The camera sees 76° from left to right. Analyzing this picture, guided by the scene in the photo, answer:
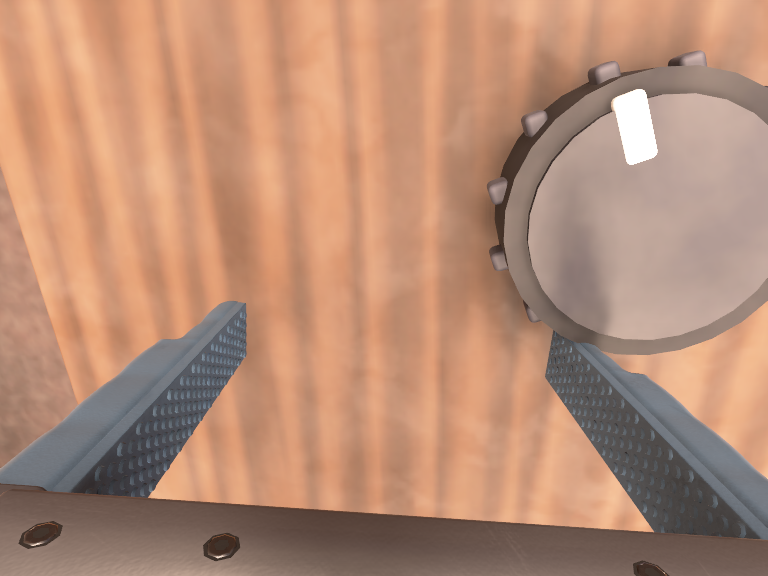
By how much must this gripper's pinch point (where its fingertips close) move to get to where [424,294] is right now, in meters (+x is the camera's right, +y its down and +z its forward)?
(0.013, -0.019, 0.023)

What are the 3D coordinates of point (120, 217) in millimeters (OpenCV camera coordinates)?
(-126, -34, 234)

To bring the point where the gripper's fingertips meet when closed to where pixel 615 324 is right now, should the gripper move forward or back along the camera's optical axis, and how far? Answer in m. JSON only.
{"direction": "back", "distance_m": 0.029}

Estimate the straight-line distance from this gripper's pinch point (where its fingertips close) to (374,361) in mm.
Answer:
43

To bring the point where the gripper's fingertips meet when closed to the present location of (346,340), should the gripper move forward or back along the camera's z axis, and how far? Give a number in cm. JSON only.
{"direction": "forward", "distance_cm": 3.7}

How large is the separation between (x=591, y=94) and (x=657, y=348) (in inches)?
3.76

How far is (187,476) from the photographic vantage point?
288 millimetres

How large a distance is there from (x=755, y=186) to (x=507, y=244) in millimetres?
78

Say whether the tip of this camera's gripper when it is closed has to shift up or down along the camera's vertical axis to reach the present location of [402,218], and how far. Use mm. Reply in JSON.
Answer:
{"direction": "up", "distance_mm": 53}

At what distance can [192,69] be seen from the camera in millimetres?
206

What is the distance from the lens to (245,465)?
0.919ft

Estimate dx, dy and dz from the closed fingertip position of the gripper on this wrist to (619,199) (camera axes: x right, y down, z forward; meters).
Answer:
(0.072, -0.051, -0.044)

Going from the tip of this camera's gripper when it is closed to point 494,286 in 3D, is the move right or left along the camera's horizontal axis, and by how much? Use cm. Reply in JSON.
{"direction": "right", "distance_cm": 4.4}

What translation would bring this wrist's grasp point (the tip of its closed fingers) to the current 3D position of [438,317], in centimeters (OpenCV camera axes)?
(2.0, -0.8, 2.6)

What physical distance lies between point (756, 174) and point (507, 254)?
0.263 ft

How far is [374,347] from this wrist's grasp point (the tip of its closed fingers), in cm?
3.8

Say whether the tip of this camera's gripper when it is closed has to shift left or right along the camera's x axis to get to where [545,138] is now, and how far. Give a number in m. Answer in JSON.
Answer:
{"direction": "right", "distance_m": 0.047}

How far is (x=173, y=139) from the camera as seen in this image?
217 millimetres

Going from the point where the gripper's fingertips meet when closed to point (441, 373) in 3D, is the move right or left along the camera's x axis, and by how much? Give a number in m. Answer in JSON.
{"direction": "right", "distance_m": 0.022}

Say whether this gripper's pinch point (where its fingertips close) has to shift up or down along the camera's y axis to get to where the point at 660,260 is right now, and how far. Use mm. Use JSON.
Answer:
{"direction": "up", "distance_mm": 32}
